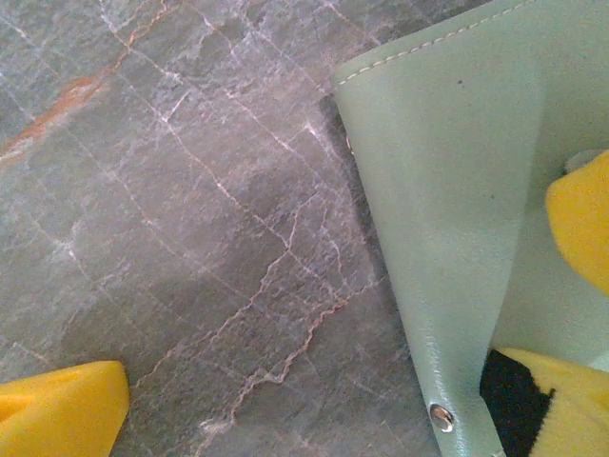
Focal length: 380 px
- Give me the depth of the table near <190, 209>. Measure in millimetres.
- 94 mm
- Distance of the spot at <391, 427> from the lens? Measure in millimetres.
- 101 mm
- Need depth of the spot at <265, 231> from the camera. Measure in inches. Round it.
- 4 in
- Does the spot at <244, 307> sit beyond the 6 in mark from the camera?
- No
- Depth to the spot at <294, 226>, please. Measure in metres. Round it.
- 0.10 m
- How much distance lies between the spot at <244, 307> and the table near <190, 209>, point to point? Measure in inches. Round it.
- 1 in
